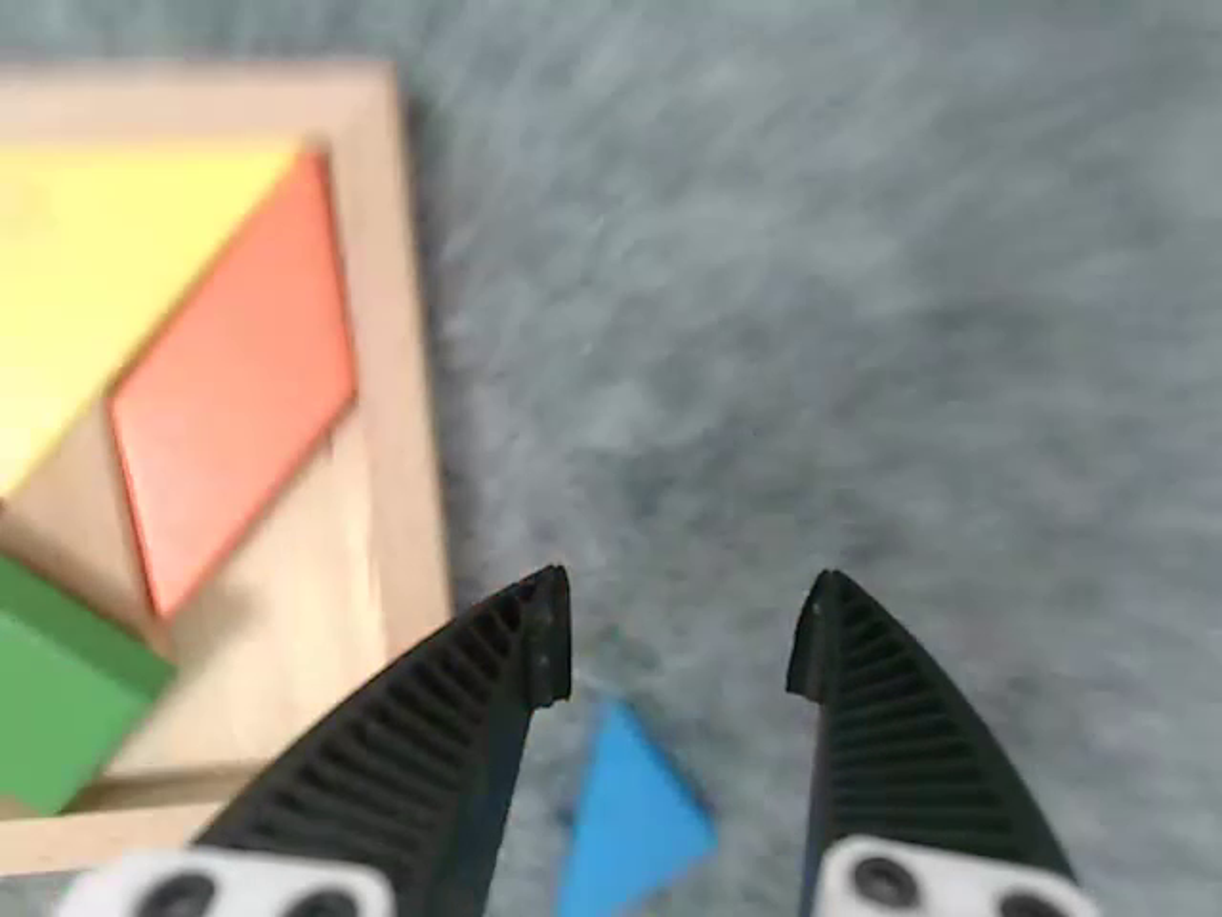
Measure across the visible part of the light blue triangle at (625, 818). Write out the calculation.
Real span ≈ 2.6 cm
Edges: (576, 806), (715, 840)
Span in pixels = sqrt((715 - 576)^2 + (840 - 806)^2) = 143 px
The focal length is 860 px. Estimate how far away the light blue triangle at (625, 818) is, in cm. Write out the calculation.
Distance from the camera = focal length * real span / span in pixels = 860 * 2.6 / 143 = 15.6 cm
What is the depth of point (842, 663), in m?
0.105
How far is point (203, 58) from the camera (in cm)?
12.4
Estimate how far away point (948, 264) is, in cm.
14.2
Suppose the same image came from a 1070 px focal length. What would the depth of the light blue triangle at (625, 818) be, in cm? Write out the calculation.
Distance from the camera = focal length * real span / span in pixels = 1070 * 2.6 / 143 = 19.5 cm
